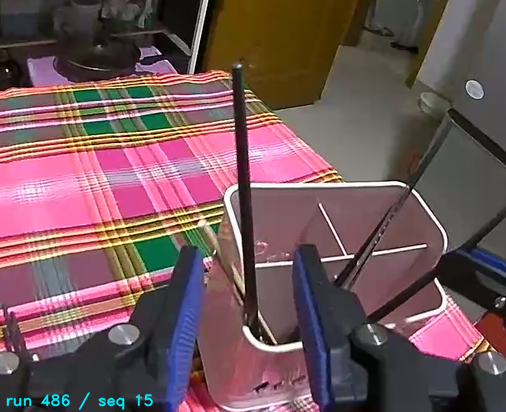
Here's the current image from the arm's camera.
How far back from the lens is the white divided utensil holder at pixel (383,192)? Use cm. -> Approximately 28.4 centimetres.
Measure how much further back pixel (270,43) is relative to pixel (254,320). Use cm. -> Pixel (270,43) is 147.7 centimetres farther back.
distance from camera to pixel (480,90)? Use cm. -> That's 94.6 centimetres.
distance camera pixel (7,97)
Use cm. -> Depth: 45.9 centimetres.
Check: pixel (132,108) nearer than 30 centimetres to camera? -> no
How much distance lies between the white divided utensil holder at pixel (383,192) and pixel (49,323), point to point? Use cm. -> Estimated: 27.3 centimetres.
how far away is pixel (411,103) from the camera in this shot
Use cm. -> Depth: 265.2 centimetres.
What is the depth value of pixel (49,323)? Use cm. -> About 27.8 centimetres.
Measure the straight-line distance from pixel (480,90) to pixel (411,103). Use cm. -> They're about 182.7 centimetres apart.
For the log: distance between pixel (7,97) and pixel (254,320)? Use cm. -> My estimate is 46.1 centimetres.
